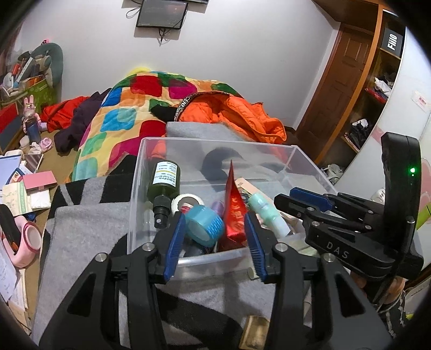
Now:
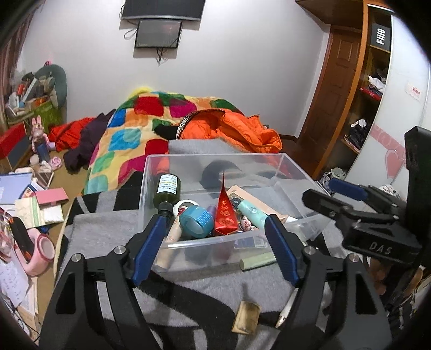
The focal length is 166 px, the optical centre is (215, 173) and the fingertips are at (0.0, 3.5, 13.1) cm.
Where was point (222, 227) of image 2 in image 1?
[235, 233]
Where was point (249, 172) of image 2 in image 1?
[254, 163]
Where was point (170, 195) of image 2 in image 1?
[168, 187]
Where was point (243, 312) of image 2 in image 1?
[253, 328]
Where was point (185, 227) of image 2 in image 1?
[188, 231]
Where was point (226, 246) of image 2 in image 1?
[236, 251]
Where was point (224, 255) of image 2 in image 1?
[231, 262]
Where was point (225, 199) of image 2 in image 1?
[235, 196]
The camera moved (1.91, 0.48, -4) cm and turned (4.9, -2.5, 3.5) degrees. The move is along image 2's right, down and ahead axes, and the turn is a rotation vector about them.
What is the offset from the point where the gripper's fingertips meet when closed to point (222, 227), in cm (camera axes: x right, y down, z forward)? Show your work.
Match in image 1: (235, 233)
Lens distortion: small
With the camera's turn undone = (235, 233) rotated by (-4.9, 2.5, -3.5) degrees = (247, 248)
Parallax in x = 247 - 222 = 25 px
Pixels from centre = 247 - 215 = 32 px
Depth = (focal length * move right - pixels from centre * move ahead) / parallax = (166 * 1.91 - 32 * (-4)) / 25 = (317.06 - (-128)) / 25 = 445.06 / 25 = 17.8 cm
Right of the camera: about 0.8 cm
Down from the camera: about 6.0 cm
Offset = (right, down, depth) - fingertips = (0.8, 6.0, 17.8) - (0.0, 3.5, 13.1) = (0.8, 2.5, 4.7) cm
Between the fingers? no
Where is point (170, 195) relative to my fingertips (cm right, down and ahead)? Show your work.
Match in image 1: (168, 187)
Lens distortion: small
With the camera's turn undone = (168, 187) rotated by (-4.9, 2.5, -3.5) degrees = (177, 204)
Parallax in y = 204 - 195 = 9 px, too small to triangulate
Depth: about 22.6 cm
Right of the camera: about -6.4 cm
Down from the camera: about 3.0 cm
Offset = (right, down, depth) - fingertips = (-6.4, 3.0, 22.6) - (0.0, 3.5, 13.1) = (-6.4, -0.5, 9.5) cm
Between the fingers? no
